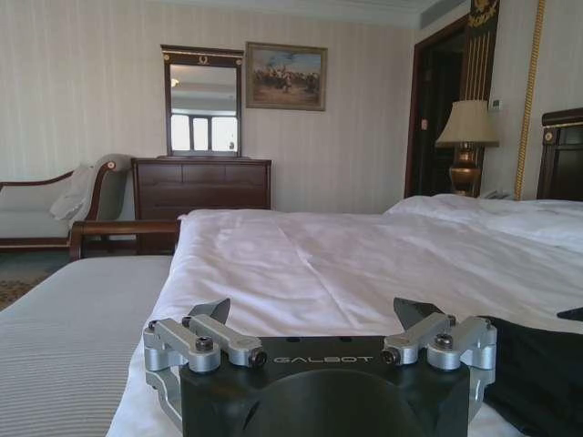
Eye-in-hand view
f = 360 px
- Estimate depth: the spot at pixel (555, 192). A rough figure will do.
- 2.2 meters
- the spot at pixel (508, 235) or the spot at pixel (502, 64) nearer to camera
- the spot at pixel (508, 235)
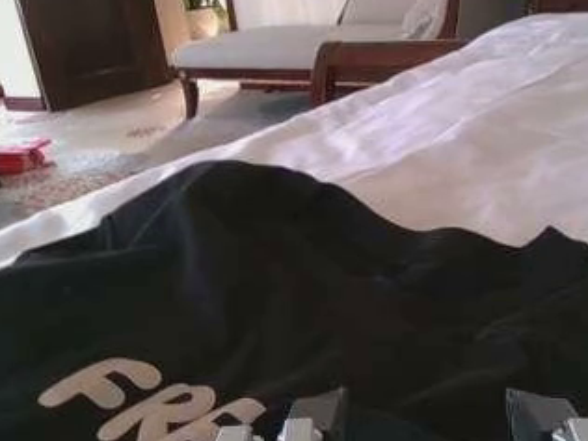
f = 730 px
- Estimate depth: the spot at pixel (84, 363). A rough figure will do.
- 0.4 meters
- the spot at pixel (347, 358) or the spot at pixel (350, 84) nearer to camera
- the spot at pixel (347, 358)
